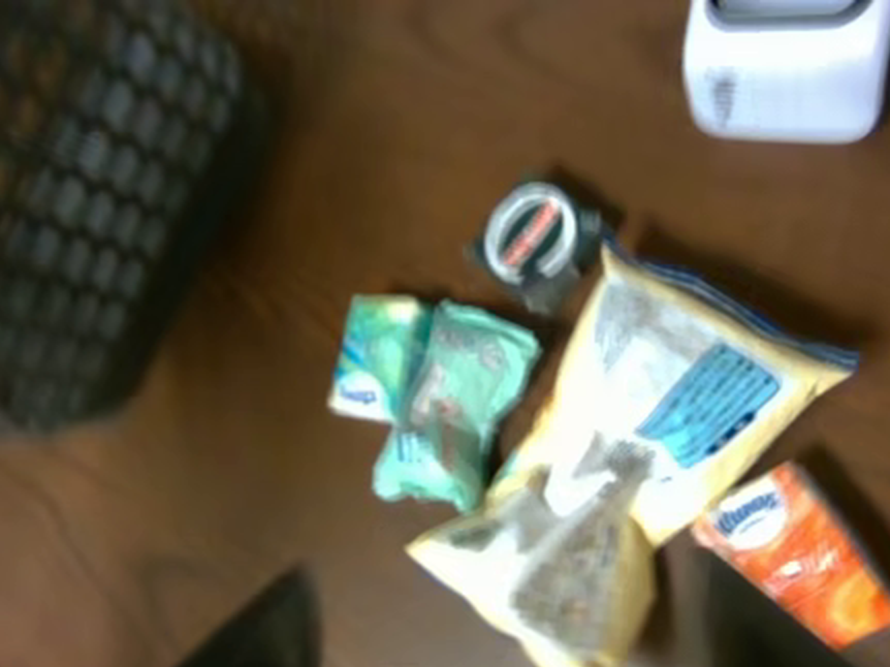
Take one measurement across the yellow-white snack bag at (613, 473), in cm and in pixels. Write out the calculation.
Real size ~ 18.7 cm
Endpoints: (502, 631), (734, 302)
Apparent size = sqrt((734 - 502)**2 + (631 - 302)**2) = 403 px
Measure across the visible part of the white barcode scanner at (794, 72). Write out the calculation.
Real size ~ 9.0 cm
Endpoints: (682, 72), (888, 72)
Apparent size = 888 - 682 = 206 px
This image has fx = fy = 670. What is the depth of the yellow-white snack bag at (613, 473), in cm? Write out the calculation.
Distance = focal length * real size / apparent size = 670 * 18.7 / 403 = 31.1 cm
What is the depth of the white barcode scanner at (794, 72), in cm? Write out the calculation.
Distance = focal length * real size / apparent size = 670 * 9.0 / 206 = 29.3 cm
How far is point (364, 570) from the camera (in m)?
0.419
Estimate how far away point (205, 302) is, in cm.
54.6
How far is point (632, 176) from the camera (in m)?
0.392
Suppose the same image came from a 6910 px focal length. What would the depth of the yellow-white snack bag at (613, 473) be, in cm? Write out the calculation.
Distance = focal length * real size / apparent size = 6910 * 18.7 / 403 = 320.6 cm
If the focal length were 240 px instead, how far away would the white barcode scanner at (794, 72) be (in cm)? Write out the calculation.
Distance = focal length * real size / apparent size = 240 * 9.0 / 206 = 10.5 cm
